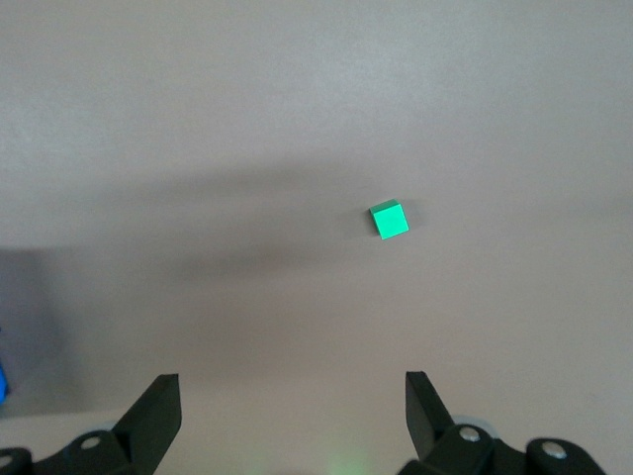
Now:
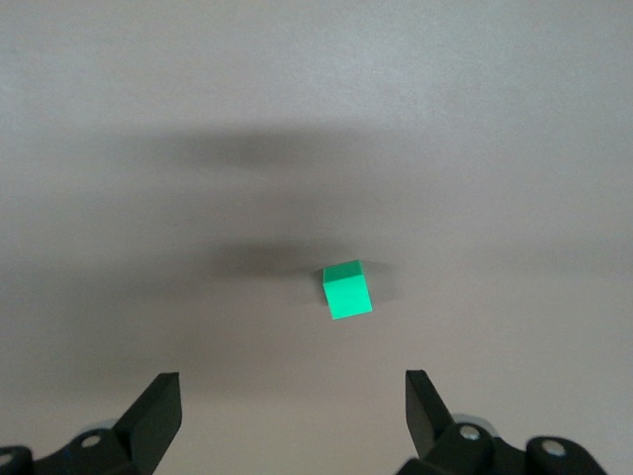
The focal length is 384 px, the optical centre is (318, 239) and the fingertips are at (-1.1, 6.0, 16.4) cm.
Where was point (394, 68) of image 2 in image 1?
[405, 62]
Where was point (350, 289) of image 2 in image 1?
[392, 215]
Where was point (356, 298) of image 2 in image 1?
[397, 221]
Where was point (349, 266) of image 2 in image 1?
[388, 203]
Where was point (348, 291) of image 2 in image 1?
[391, 217]
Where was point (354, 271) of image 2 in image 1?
[393, 204]
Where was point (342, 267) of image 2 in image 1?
[383, 204]
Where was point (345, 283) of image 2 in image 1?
[386, 212]
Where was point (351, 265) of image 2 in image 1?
[390, 202]
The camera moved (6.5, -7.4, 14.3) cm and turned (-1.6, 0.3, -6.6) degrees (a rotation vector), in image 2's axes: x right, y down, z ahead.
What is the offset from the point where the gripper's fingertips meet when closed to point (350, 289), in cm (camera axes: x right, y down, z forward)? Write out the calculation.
In image 1: (392, 215)
Lens distortion: small
Without the rotation = (392, 215) rotated by (1.6, -0.3, 6.6) degrees = (393, 213)
Parallax in y = 213 - 289 = -76 px
Pixels from centre = 213 - 239 = -26 px
Depth = (focal length * move down - pixels from centre * move ahead) / parallax = (384 * (-7.4) - (-26) * 14.3) / (-76) = (-2841.6 - (-371.8)) / (-76) = -2469.8 / (-76) = 32.5 cm
Right of the camera = (x - centre x) * depth / focal length = (350 - 318) * 32.5 / 384 = 2.7 cm
Down from the camera = (y - centre y) * depth / focal length = (289 - 239) * 32.5 / 384 = 4.2 cm
From the fingertips = (right, down, depth) - fingertips = (2.7, 4.2, 32.5) - (-1.1, 6.0, 16.4) = (3.8, -1.8, 16.1) cm
Between the fingers? no
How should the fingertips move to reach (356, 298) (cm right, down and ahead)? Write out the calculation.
In image 1: (397, 221)
Lens distortion: small
Without the rotation = (397, 221) rotated by (1.6, -0.3, 6.6) degrees = (397, 219)
Parallax in y = 219 - 298 = -79 px
Pixels from centre = 219 - 239 = -20 px
Depth = (focal length * move down - pixels from centre * move ahead) / parallax = (384 * (-7.4) - (-20) * 14.3) / (-79) = (-2841.6 - (-286)) / (-79) = -2555.6 / (-79) = 32.3 cm
Right of the camera = (x - centre x) * depth / focal length = (356 - 318) * 32.3 / 384 = 3.2 cm
Down from the camera = (y - centre y) * depth / focal length = (298 - 239) * 32.3 / 384 = 5.0 cm
From the fingertips = (right, down, depth) - fingertips = (3.2, 5.0, 32.3) - (-1.1, 6.0, 16.4) = (4.3, -1.0, 15.9) cm
Between the fingers? no
